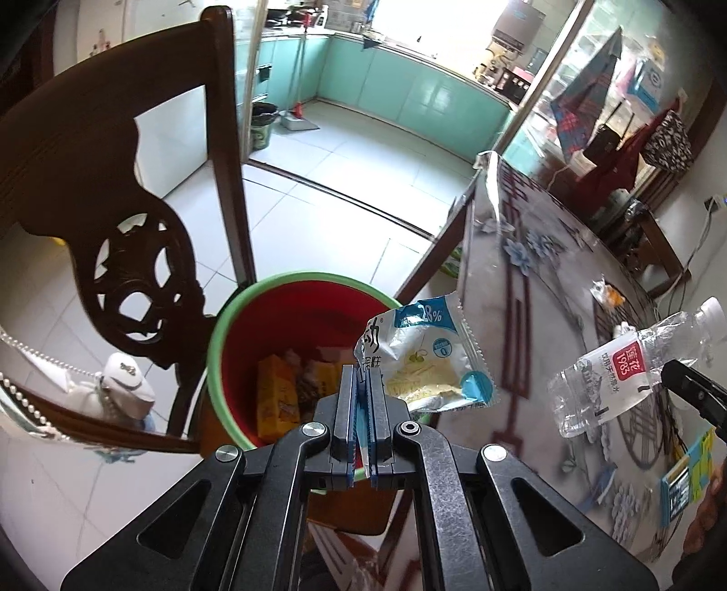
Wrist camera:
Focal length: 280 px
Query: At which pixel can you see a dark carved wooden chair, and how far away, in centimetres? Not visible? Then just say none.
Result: (127, 218), 18.9 centimeters
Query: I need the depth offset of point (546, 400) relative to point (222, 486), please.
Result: approximately 18.6 centimeters
